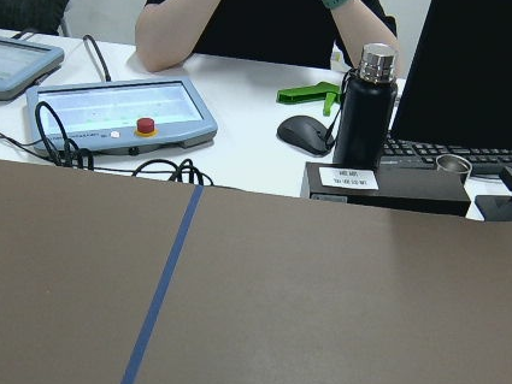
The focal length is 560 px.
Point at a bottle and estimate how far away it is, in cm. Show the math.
Pixel: (370, 89)
Edge pixels: (353, 166), (380, 44)
Apparent size = sqrt((380 - 353)**2 + (166 - 44)**2) = 125 px
True size ~ 17.1 cm
Distance = focal length * true size / apparent size = 560 * 17.1 / 125 = 76.6 cm
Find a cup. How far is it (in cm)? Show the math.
Pixel: (446, 161)
Edge pixels: (438, 157), (470, 174)
Apparent size = sqrt((470 - 438)**2 + (174 - 157)**2) = 36 px
True size ~ 5.8 cm
Distance = focal length * true size / apparent size = 560 * 5.8 / 36 = 90.2 cm
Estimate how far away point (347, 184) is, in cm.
77.0
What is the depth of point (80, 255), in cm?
56.1
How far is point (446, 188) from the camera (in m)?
0.788
